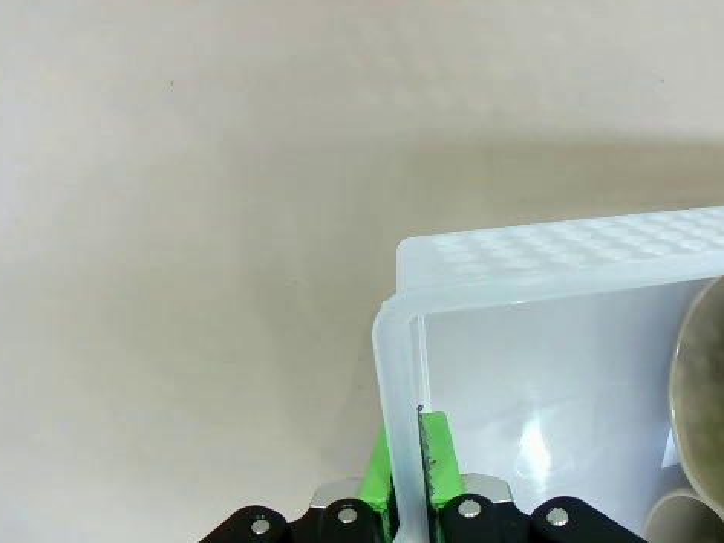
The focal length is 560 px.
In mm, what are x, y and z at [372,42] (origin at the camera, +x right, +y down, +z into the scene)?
(3, -81, 184)

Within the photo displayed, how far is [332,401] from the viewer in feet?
0.77

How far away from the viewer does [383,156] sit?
7.78 inches

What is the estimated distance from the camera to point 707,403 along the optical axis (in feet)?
0.58

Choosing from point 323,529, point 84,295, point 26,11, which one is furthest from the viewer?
point 84,295

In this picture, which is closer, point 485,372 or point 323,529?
point 323,529

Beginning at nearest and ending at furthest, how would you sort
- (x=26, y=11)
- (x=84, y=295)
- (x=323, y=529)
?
(x=323, y=529) → (x=26, y=11) → (x=84, y=295)

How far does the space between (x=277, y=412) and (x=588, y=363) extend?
0.14m

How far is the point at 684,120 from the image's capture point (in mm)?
179

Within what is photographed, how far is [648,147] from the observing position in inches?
7.27

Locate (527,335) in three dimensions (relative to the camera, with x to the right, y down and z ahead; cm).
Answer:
(6.2, 2.4, 20.2)

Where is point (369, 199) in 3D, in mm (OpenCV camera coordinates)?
(3, -27, 204)

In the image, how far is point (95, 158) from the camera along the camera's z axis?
20.9 cm

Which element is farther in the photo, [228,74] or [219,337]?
[219,337]

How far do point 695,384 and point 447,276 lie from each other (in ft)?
0.44

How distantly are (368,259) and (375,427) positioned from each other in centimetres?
7.7

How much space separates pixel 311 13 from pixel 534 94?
0.08 metres

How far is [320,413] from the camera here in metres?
0.24

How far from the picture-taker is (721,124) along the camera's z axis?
0.18 metres

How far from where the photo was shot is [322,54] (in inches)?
7.36

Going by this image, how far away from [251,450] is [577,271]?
195 millimetres

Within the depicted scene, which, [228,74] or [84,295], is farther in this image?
[84,295]

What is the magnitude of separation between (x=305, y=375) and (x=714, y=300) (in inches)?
6.59
